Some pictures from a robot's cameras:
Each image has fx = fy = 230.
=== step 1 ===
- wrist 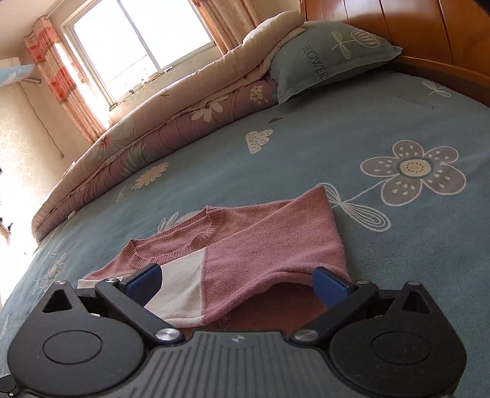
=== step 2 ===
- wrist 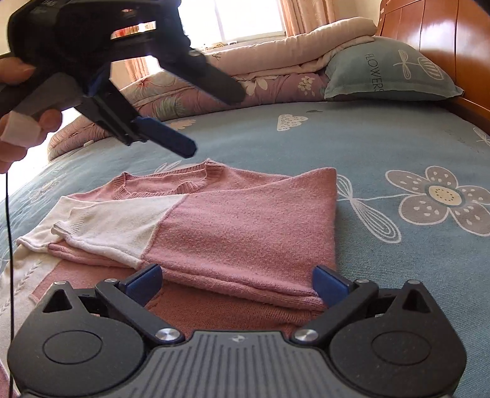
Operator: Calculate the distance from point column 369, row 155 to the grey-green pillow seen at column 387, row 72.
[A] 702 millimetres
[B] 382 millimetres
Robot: [B]
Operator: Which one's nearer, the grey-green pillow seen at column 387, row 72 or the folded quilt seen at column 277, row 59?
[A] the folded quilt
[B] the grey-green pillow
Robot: [B]
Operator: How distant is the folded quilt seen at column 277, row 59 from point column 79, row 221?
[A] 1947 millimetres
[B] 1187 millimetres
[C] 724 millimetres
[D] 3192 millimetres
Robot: [C]
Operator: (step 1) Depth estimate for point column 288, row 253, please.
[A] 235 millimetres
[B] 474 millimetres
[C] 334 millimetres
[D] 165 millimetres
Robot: [A]
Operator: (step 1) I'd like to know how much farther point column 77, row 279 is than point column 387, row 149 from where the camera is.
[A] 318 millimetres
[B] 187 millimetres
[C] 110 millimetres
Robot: [C]
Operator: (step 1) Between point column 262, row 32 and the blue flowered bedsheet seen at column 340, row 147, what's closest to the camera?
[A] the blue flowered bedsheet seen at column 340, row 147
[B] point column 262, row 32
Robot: [A]
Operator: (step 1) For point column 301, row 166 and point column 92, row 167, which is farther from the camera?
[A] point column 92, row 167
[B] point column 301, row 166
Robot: [A]
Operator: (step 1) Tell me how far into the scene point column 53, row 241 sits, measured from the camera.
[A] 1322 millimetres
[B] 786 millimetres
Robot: [B]
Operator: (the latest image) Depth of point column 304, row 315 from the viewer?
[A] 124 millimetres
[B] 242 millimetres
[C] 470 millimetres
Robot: [A]
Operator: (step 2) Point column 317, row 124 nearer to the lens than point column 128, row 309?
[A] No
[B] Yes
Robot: [A]
